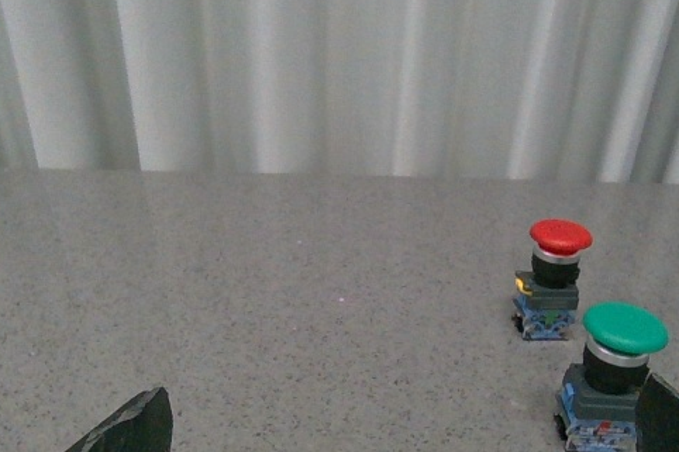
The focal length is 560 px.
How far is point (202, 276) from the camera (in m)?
0.440
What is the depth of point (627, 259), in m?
0.486
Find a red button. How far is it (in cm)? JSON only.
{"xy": [559, 238], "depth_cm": 34.1}
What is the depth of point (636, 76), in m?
0.608
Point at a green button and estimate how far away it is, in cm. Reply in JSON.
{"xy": [628, 330], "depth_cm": 25.4}
